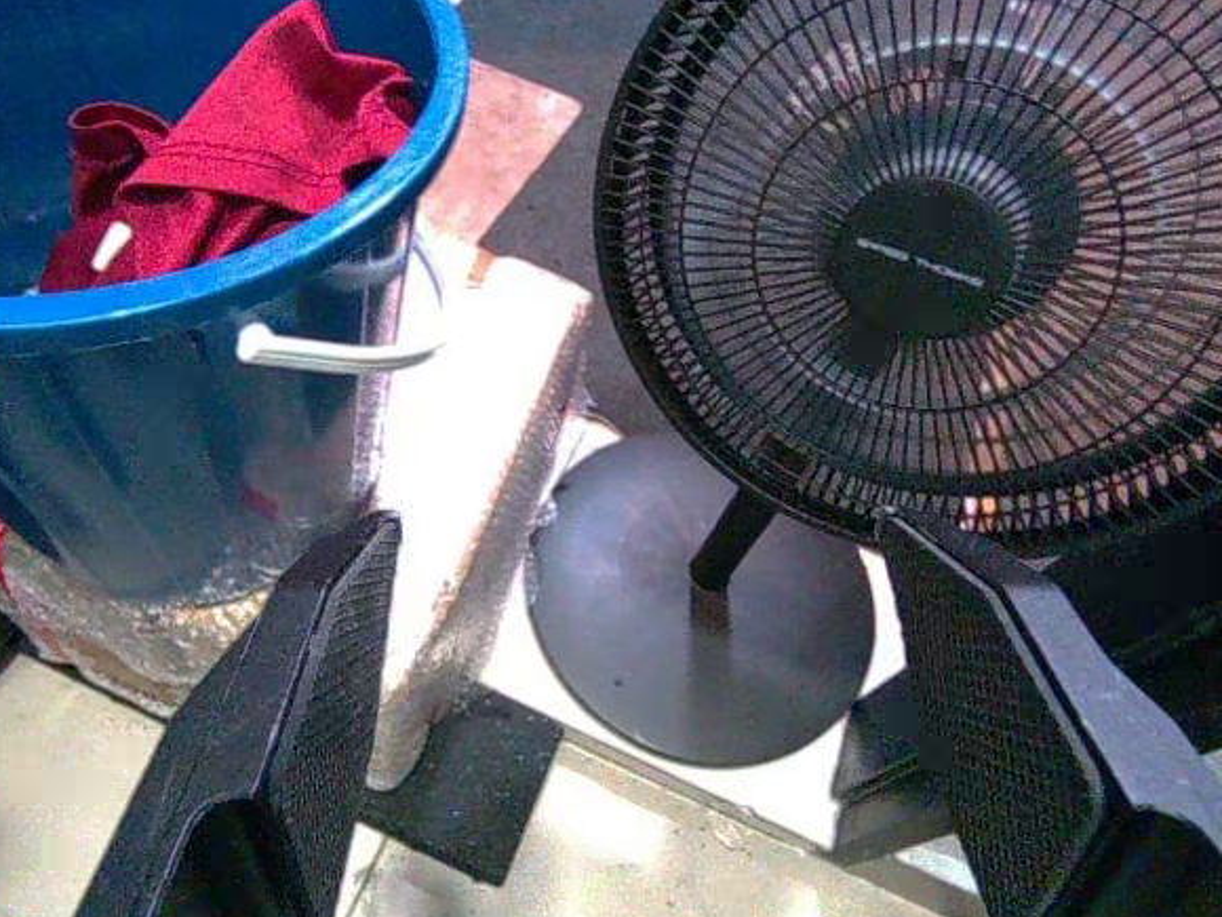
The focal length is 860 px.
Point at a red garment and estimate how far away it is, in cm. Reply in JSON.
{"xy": [232, 140], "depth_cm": 37.7}
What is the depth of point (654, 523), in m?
0.840
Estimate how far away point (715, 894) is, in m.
0.729
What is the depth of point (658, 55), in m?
0.416
